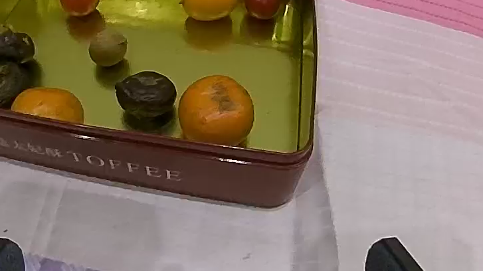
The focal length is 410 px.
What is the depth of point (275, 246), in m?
0.202
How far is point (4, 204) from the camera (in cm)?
21.3
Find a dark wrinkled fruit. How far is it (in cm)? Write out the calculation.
Location: (147, 93)
Edge pixels: (120, 105), (173, 85)
Apparent size = √((173 - 120)² + (105 - 85)²) = 57 px
Real size ≈ 3.3 cm
Distance = focal length · real size / apparent size = 410 · 3.3 / 57 = 23.7 cm
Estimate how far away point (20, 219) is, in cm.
20.9
